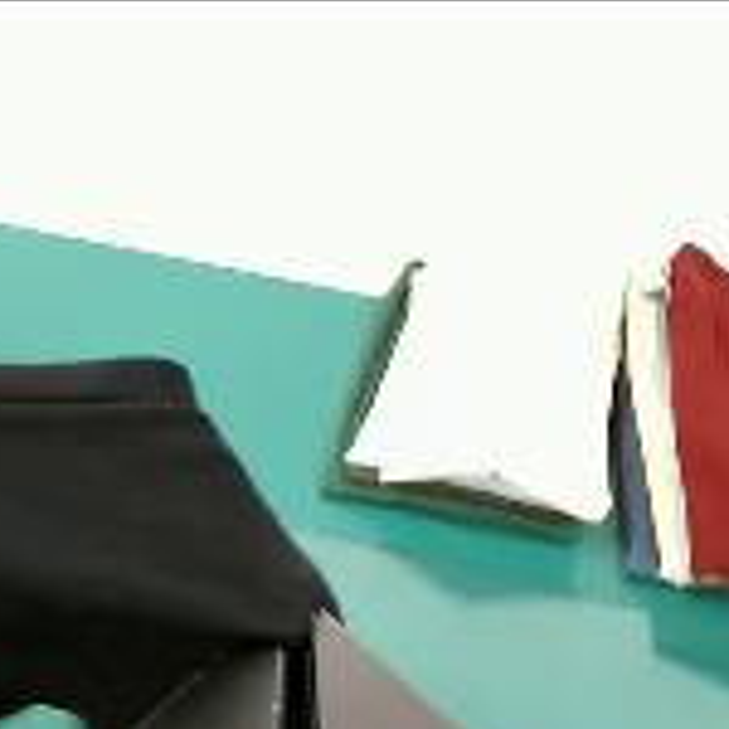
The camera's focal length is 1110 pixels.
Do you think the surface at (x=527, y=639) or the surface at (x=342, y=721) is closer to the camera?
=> Going with the surface at (x=342, y=721).
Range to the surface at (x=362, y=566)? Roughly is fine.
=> About 840 mm from the camera.
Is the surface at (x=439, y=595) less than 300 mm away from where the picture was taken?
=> no
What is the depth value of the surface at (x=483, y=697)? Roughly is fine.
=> The depth is 761 mm.
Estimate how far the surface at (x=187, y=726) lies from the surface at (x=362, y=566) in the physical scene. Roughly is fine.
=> Close to 729 mm.
